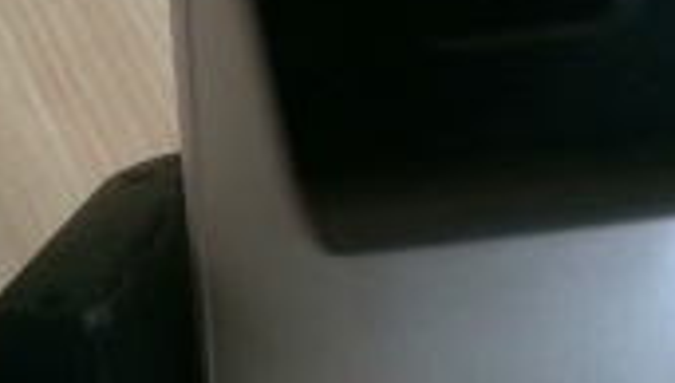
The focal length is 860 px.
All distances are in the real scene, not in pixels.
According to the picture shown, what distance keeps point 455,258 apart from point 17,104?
11.7cm

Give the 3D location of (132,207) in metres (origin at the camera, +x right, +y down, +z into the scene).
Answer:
(-0.019, 0.001, 0.083)

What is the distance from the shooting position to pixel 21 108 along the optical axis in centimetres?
15.6

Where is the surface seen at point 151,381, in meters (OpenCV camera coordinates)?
(-0.016, 0.016, 0.076)

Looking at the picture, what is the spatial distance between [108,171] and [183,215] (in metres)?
0.087

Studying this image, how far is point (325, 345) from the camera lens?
65mm

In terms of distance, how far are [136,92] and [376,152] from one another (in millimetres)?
132

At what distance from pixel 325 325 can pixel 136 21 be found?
5.59 inches

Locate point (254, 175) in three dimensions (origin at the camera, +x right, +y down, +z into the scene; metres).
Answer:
(-0.006, -0.001, 0.061)

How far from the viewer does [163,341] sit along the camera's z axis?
77 mm

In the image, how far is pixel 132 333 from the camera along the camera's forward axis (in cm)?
7.1

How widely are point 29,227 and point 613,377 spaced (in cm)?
10.9

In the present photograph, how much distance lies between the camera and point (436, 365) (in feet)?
0.204

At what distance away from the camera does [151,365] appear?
7.5 centimetres

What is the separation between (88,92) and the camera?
170mm

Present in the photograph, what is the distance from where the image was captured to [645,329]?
6.0 cm

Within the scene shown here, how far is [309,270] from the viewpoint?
6.2 centimetres

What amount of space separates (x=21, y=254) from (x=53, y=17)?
54 millimetres
